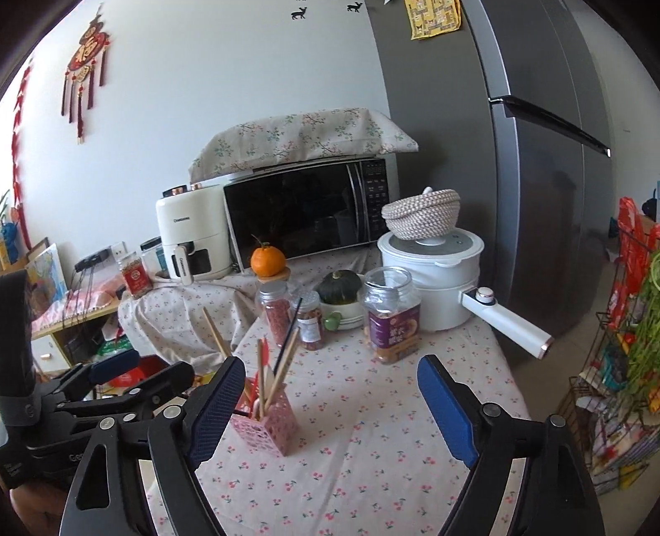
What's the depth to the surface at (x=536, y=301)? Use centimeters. approx. 56.0 cm
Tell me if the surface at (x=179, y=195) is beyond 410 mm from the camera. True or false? true
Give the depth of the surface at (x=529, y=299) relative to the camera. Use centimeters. approx. 54.6 cm
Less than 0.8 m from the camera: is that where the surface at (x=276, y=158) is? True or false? true
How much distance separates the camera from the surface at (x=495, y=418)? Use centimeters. approx. 6.3 cm
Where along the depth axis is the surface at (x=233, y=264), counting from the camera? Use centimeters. approx. 78.4 cm
